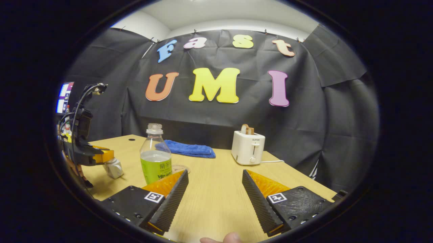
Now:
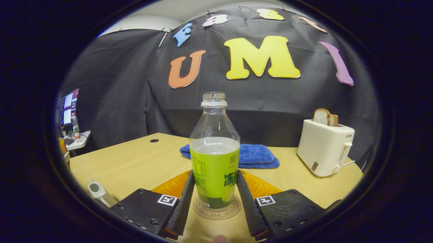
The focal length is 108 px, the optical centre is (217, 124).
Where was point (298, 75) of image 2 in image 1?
[236, 101]
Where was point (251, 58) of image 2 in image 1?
[207, 86]
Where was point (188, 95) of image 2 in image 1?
[160, 108]
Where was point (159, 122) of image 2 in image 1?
[133, 125]
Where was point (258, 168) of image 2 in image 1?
[202, 157]
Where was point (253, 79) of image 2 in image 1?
[206, 102]
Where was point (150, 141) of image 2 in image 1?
[128, 139]
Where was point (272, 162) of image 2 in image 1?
[210, 154]
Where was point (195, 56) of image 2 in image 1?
[170, 76]
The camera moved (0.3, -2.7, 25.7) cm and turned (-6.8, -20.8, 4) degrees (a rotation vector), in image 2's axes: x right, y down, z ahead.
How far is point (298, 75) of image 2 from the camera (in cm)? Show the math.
Match in image 1: (236, 101)
Lens distortion: too large to triangulate
Depth by eye ≈ 32.4 cm
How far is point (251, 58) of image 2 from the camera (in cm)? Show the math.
Match in image 1: (207, 86)
Lens distortion: too large to triangulate
Depth by eye ≈ 42.2 cm
